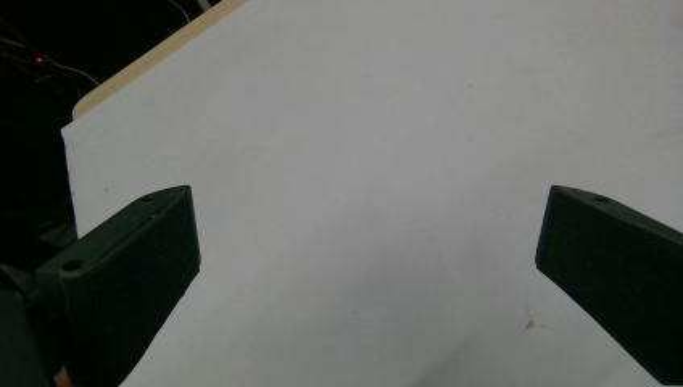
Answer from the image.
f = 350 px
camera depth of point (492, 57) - 0.250 m
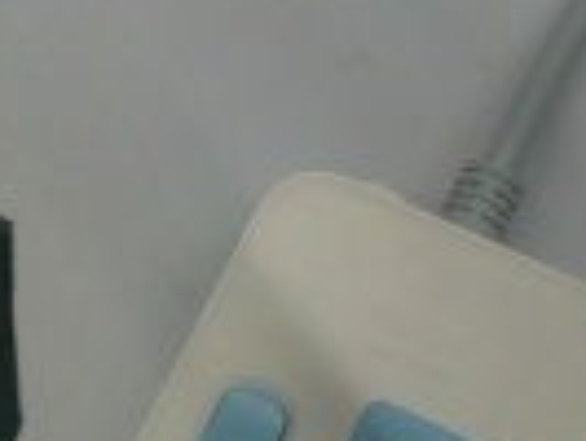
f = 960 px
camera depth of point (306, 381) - 0.155 m
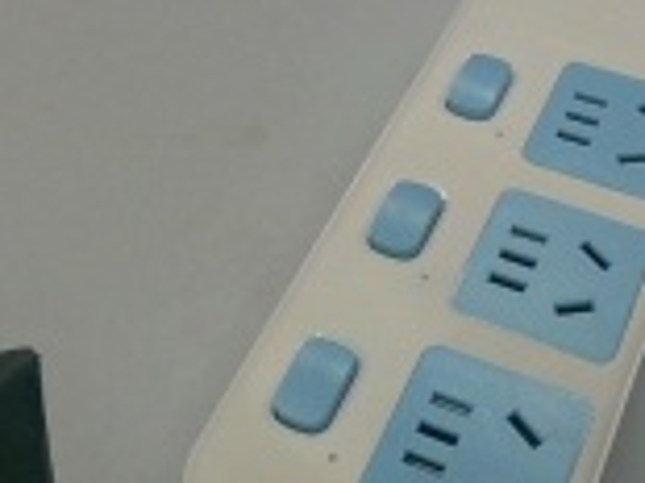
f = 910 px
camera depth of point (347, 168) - 0.237 m
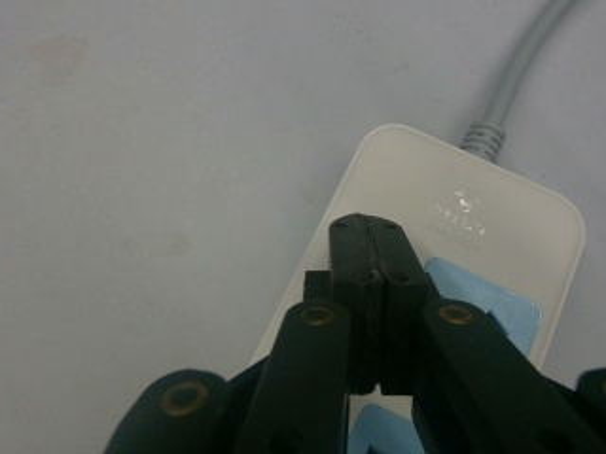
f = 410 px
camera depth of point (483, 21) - 0.152 m
